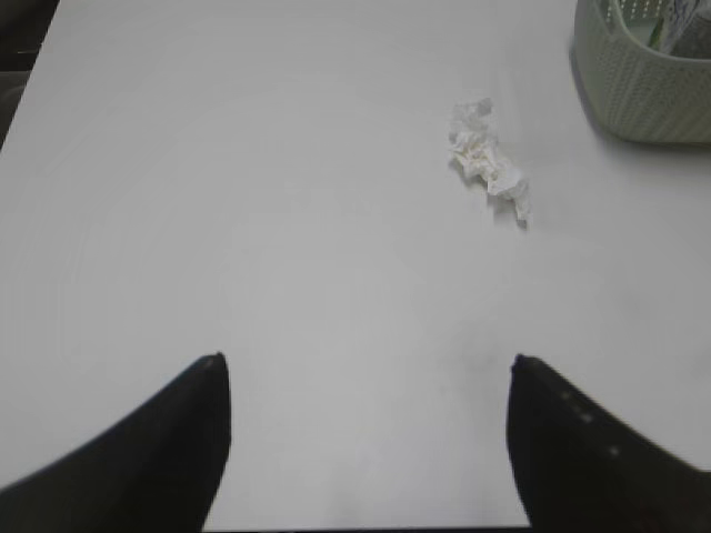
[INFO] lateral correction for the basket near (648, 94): Right
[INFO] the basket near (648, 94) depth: 355 mm
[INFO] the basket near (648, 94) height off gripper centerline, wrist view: 42 mm up
